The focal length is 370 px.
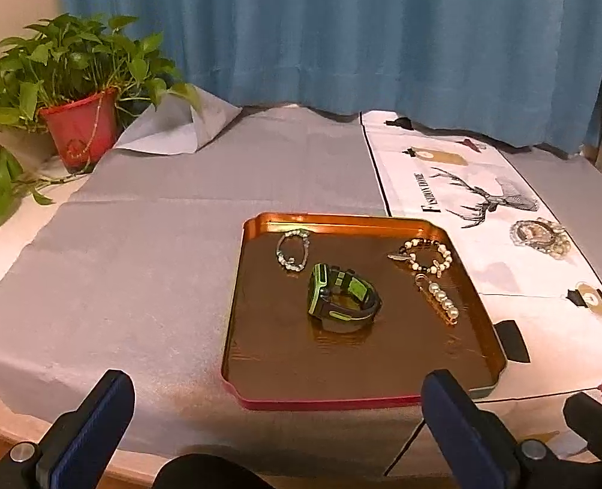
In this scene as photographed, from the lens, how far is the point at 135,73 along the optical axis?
479 mm

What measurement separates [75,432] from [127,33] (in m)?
0.811

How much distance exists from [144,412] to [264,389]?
11.4 cm

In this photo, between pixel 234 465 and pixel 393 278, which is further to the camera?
pixel 393 278

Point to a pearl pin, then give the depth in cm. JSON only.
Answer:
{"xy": [442, 302], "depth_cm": 36.6}

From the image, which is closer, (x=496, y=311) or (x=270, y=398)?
(x=270, y=398)

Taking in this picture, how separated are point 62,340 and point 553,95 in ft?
3.392

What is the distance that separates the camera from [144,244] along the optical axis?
43.7 cm

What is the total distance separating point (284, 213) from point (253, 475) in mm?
307

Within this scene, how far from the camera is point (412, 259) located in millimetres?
421

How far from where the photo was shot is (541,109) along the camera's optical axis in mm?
673

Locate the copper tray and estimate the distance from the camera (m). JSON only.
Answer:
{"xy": [280, 371], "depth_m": 0.302}

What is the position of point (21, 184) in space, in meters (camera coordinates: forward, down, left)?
(0.535, -0.122, 0.512)

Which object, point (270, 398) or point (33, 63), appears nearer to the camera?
point (270, 398)

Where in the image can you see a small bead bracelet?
(292, 250)

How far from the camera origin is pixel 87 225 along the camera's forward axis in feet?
1.537

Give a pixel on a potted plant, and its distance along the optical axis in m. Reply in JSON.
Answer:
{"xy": [72, 102], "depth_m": 0.509}

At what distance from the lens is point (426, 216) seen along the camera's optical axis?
0.507m

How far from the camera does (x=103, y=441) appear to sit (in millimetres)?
78

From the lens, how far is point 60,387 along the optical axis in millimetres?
283

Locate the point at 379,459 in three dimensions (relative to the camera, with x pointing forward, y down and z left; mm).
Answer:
(322, 215, -83)

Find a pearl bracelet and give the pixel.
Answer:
[427,256]
